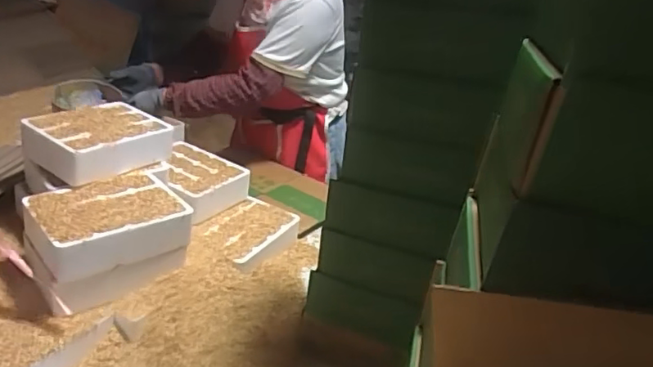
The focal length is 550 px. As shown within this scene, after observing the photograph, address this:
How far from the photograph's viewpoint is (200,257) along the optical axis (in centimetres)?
109.1

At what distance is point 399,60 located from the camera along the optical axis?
2.431 feet

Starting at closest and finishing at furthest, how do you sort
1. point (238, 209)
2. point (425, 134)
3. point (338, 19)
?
point (425, 134)
point (238, 209)
point (338, 19)

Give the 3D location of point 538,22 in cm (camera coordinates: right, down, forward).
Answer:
(23.5, -18.2, 63.8)

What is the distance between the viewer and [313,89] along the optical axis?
1596 mm

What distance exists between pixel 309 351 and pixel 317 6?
0.863 m

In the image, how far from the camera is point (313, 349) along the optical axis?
97.1 centimetres

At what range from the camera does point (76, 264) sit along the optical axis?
85.4cm

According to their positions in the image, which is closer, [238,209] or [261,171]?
[238,209]

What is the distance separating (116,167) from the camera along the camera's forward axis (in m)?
1.054

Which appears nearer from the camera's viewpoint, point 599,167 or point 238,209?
point 599,167

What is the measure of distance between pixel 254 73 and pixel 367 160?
0.685 meters

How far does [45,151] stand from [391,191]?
0.659m

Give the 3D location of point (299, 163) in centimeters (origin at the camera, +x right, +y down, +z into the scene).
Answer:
(-8.5, -6.2, 169.7)

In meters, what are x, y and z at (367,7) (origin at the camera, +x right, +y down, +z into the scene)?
(0.052, -0.229, 0.717)

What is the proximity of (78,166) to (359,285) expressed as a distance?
0.549m

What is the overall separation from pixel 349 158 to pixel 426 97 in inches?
5.97

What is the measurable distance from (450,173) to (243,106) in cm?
76.2

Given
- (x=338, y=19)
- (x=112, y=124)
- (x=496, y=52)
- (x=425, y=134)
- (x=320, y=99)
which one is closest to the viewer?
(x=496, y=52)

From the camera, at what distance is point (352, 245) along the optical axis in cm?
88.2

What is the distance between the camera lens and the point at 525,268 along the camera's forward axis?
428 mm

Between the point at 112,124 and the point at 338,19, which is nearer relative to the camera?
the point at 112,124

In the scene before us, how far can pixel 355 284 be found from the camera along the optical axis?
0.894m
